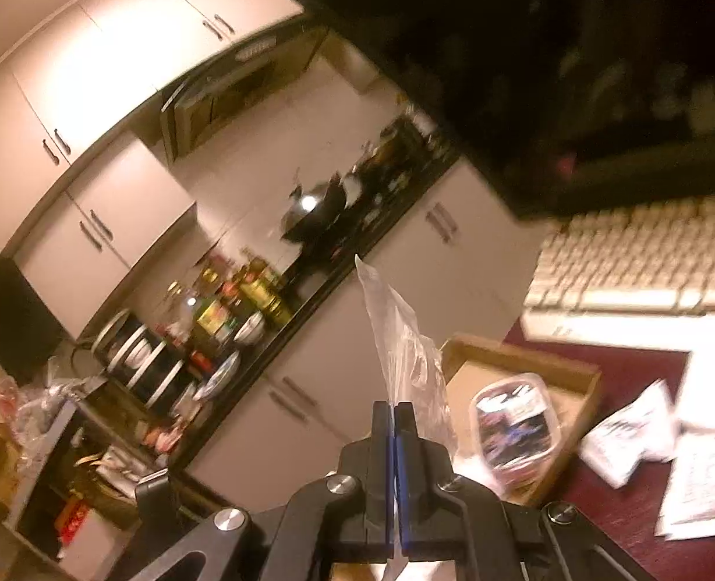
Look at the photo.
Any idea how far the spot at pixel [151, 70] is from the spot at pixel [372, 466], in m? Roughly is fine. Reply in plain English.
Around 1.49m.
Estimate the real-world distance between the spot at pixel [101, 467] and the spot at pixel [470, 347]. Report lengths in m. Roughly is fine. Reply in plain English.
Roughly 1.05m in a straight line.
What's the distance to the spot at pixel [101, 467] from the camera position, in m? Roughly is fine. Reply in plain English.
Estimated at 0.75m.
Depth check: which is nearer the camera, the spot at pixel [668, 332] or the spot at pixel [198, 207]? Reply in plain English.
The spot at pixel [668, 332] is closer to the camera.
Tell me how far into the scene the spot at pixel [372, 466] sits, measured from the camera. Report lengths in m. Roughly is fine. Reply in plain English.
It's about 0.09m away.
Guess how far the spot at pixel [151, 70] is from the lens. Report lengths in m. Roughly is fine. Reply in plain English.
Looks like 0.99m.
